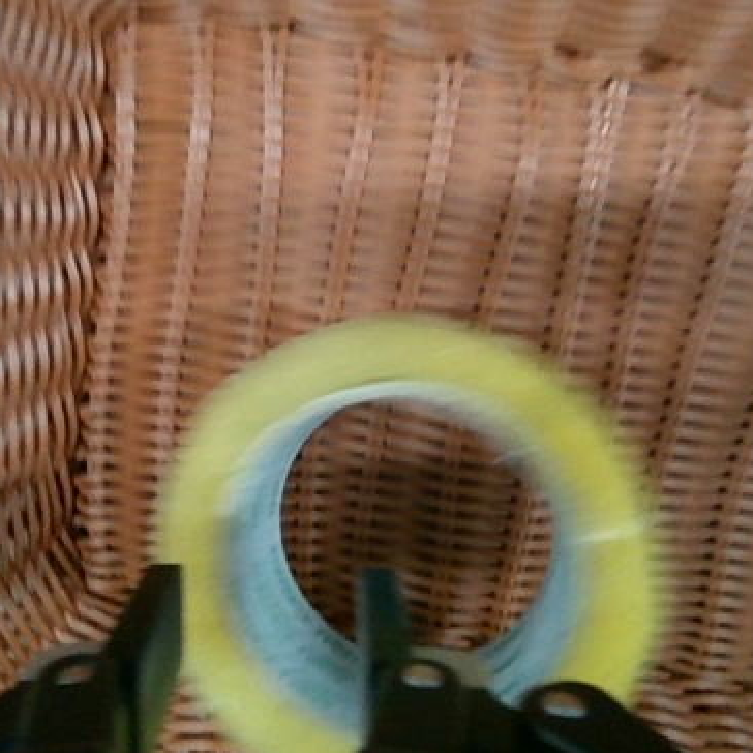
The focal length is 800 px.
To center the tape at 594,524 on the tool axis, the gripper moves 7.0 centimetres to the right and 2.1 centimetres up.
